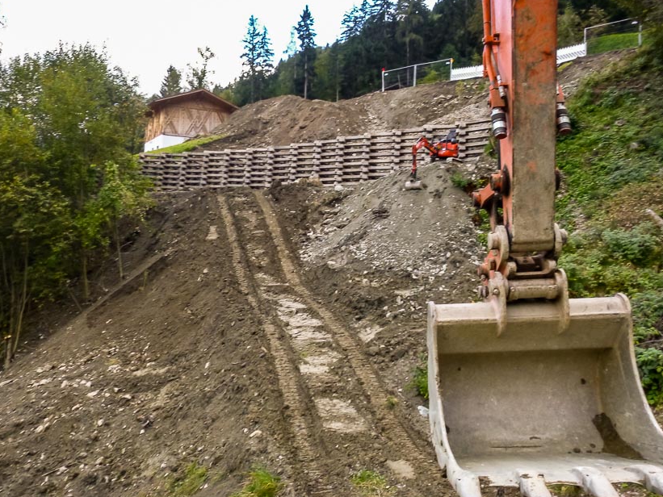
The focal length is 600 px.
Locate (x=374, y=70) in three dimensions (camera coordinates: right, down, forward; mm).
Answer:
(3234, -13481, 45563)

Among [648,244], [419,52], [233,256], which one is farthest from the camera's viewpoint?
[419,52]

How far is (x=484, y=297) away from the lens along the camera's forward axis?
5076mm

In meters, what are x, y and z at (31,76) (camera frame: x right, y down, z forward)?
(-8.17, -4.69, 16.23)

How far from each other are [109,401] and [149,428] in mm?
1544

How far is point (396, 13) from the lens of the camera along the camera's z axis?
50.2 meters

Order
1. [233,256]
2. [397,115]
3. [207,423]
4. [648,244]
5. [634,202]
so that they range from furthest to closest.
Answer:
1. [397,115]
2. [233,256]
3. [634,202]
4. [648,244]
5. [207,423]

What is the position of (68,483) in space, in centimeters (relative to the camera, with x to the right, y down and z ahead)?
(-327, 292, 744)

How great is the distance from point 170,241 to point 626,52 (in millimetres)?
14924

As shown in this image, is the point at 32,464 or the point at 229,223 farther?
the point at 229,223

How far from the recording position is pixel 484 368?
5056mm

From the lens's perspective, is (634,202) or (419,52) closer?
(634,202)

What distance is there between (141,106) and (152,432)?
14155mm

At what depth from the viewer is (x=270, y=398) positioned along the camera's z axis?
701 centimetres

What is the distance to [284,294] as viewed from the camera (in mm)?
11346

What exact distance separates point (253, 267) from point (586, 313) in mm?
9179

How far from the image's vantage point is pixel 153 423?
7927mm

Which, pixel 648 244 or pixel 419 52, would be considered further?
pixel 419 52

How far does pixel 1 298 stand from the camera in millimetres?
15024

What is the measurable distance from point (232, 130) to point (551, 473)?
95.9ft

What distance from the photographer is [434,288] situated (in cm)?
976

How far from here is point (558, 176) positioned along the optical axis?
4482 millimetres

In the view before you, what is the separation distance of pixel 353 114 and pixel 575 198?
1943 cm
